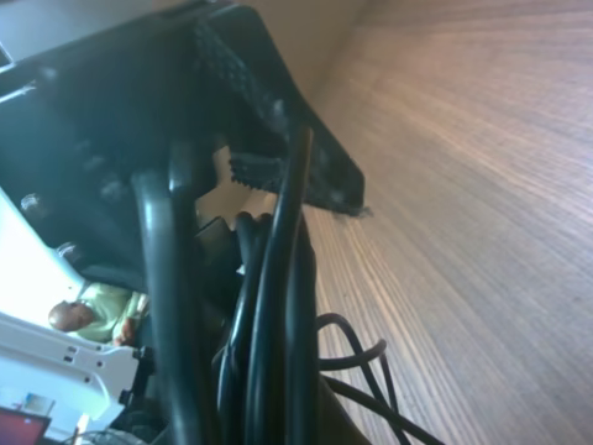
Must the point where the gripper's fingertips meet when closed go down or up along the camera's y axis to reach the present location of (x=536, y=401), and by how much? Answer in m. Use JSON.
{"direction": "down", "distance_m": 0.067}

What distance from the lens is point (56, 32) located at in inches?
4.22

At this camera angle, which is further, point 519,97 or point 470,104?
point 470,104

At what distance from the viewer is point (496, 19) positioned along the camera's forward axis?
1.374 feet

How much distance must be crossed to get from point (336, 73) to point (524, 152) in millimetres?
501

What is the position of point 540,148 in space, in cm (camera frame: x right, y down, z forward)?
(18.0, -5.4, 30.9)

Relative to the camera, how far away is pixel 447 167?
0.386m

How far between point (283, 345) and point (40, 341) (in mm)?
380

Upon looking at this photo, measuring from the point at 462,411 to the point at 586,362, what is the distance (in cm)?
8.1

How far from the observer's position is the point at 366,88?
2.028 feet

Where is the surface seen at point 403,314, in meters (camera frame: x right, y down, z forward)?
(0.092, 0.080, 0.354)

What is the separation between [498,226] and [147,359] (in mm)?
357

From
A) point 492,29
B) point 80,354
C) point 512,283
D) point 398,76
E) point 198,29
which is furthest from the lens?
point 398,76

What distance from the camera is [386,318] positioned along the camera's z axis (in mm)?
370

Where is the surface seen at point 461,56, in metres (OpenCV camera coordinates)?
(0.176, -0.178, 0.441)

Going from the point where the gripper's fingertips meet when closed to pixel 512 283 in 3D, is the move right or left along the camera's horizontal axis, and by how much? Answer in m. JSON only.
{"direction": "right", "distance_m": 0.153}

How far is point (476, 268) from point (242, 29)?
258 millimetres

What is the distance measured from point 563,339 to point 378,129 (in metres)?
0.348

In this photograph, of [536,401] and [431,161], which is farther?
[431,161]

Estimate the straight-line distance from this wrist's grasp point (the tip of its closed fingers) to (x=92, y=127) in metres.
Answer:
0.078

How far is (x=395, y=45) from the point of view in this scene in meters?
0.592

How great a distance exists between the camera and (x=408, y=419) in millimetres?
290

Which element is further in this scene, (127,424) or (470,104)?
(470,104)

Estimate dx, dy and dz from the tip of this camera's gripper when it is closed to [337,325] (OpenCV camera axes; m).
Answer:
(0.049, 0.072, 0.325)

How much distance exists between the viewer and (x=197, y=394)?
0.207ft

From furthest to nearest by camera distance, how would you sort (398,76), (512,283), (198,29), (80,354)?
(398,76) → (80,354) → (512,283) → (198,29)

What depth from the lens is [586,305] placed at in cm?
23.8
